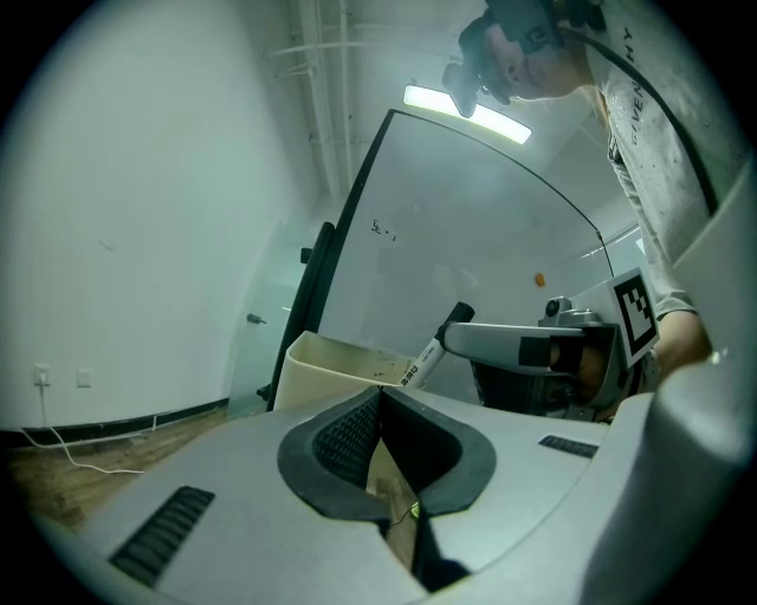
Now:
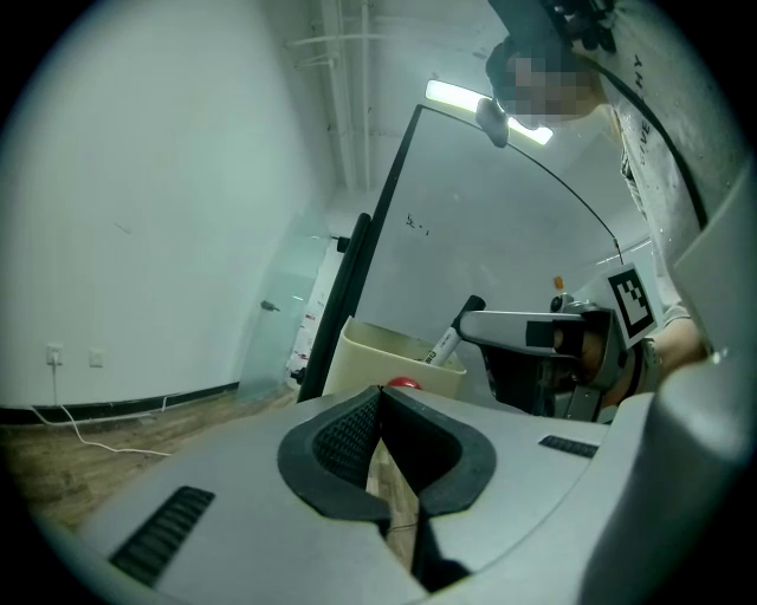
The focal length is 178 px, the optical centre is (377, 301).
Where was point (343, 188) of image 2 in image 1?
[327, 197]
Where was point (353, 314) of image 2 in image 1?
[314, 328]
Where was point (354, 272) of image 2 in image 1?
[316, 284]
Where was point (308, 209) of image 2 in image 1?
[291, 219]
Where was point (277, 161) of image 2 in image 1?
[258, 172]
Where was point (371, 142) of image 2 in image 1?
[353, 150]
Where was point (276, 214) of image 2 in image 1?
[259, 225]
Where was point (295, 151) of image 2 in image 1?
[276, 162]
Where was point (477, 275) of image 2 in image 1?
[449, 279]
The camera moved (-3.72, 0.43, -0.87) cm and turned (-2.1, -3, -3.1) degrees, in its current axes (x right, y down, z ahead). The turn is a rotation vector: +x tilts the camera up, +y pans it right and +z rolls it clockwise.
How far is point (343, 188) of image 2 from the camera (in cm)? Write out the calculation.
Match in image 1: (327, 197)
Lens distortion: too large to triangulate
Estimated depth ~ 284.7 cm
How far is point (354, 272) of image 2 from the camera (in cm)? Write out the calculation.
Match in image 1: (316, 284)
Lens distortion: small
With the camera's turn undone = (316, 284) rotated by (2.1, 3, 3.1) degrees = (327, 275)
Shift in x = 327 - 354 = -27 px
Pixels from centre = 327 - 377 = -50 px
Depth = (focal length * move right - pixels from centre * move ahead) / shift = (178 * (-3.72) - (-50) * (-0.87)) / (-27) = (-662.16 - 43.5) / (-27) = -705.66 / (-27) = 26.1 cm
